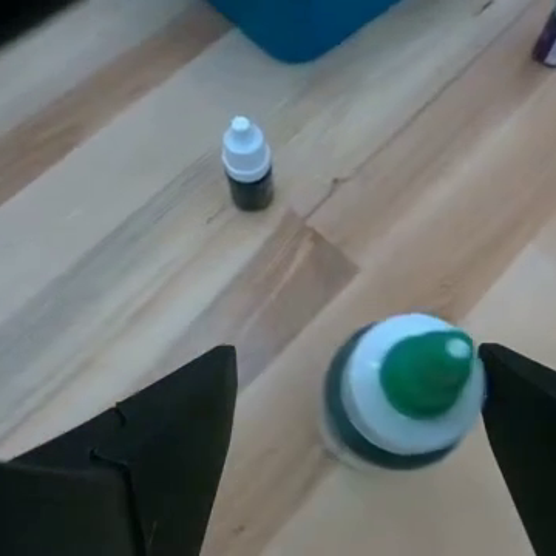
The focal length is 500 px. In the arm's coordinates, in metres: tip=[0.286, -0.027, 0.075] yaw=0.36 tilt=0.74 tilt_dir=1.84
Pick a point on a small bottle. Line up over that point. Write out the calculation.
Small bottle: pixel (244, 147)
Where the gripper would land: (361, 371)
Offset right in the picture ≈ -0.033 m
Offset up in the picture ≈ 0.089 m
Picture right, in the arm's axes = (cos(yaw), sin(yaw)) = (cos(0.36), sin(0.36)) = (0.936, 0.352)
Picture up, in the arm's axes = (-sin(yaw), cos(yaw)) = (-0.352, 0.936)
Move = offset right × picture right + offset up × picture up = -0.033 × (0.936, 0.352) + 0.089 × (-0.352, 0.936) = (-0.062, 0.072) m
New position = tip + move = (0.286, -0.027) + (-0.062, 0.072) = (0.224, 0.045) m
Distance to move = √((-0.062)² + 0.072²) = 0.095 m
Already lined up (within 0.02 m)? 0.095 ≥ 0.02, so no
